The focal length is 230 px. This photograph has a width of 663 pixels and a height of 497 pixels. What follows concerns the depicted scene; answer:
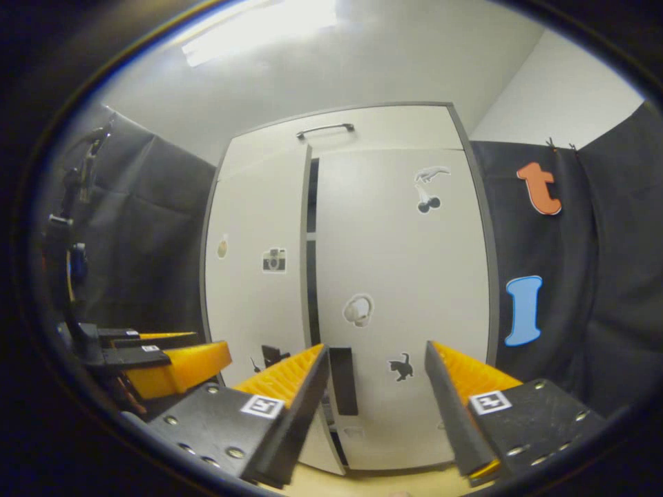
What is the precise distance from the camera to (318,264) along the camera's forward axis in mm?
304

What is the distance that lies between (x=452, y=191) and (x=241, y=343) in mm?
409

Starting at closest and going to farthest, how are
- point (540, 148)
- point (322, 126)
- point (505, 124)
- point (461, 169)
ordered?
point (461, 169) < point (322, 126) < point (540, 148) < point (505, 124)

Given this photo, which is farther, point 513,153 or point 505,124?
point 505,124

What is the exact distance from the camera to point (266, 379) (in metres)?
0.099

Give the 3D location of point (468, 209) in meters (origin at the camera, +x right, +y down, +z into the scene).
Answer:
(0.196, -0.067, 0.270)

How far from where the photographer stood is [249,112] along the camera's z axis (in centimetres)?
110.0

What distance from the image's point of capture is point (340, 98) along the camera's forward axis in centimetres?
113.5

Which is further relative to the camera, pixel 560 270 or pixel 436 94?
pixel 436 94

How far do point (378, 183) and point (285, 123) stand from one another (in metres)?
0.306

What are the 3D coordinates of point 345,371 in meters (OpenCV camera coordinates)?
(0.012, 0.198, 0.272)

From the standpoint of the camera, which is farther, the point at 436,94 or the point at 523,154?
the point at 436,94

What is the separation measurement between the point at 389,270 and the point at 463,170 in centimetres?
21.9

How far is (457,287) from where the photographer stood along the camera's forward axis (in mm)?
256

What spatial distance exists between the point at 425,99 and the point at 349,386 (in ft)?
6.268

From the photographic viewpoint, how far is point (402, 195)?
295mm

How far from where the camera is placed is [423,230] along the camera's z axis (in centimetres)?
28.0

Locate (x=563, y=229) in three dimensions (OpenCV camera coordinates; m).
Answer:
(0.852, -0.093, 0.474)

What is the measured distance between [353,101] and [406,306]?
4.950 ft

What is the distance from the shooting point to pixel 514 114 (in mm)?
858

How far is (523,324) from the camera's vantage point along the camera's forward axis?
0.537 m

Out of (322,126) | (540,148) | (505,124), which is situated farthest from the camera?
(505,124)

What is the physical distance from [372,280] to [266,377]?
0.208 metres
